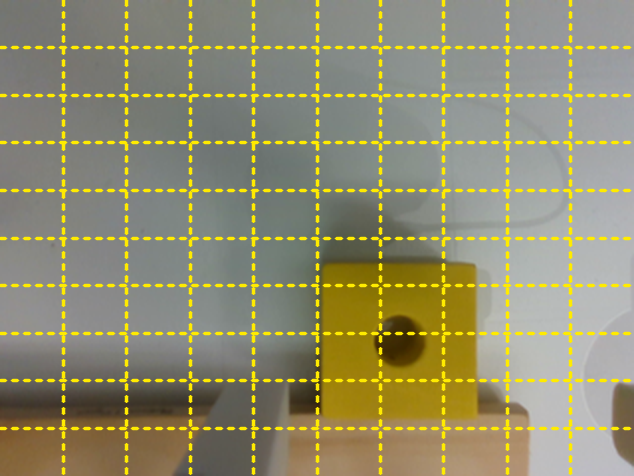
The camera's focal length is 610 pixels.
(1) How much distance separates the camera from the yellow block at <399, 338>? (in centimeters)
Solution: 21.8
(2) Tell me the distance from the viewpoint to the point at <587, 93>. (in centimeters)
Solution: 22.7
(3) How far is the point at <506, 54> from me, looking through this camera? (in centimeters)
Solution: 22.6
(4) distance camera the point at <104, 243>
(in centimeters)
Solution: 22.2
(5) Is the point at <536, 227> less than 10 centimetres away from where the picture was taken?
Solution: no
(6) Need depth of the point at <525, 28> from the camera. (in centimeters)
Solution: 22.6
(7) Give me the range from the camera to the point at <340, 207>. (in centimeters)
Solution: 22.5
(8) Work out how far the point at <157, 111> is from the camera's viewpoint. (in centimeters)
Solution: 22.2
